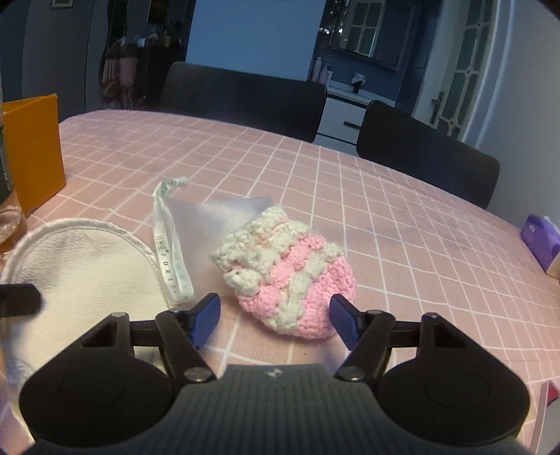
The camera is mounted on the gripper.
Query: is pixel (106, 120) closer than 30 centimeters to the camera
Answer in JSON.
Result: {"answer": false}
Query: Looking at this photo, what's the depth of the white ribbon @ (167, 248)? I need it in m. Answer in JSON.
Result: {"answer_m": 0.168}
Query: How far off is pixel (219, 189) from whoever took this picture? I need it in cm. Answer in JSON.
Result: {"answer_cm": 30.6}
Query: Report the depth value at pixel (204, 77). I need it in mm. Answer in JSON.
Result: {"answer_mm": 553}
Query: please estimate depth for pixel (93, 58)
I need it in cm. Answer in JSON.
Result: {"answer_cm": 174.3}
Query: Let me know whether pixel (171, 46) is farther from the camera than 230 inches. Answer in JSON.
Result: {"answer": false}
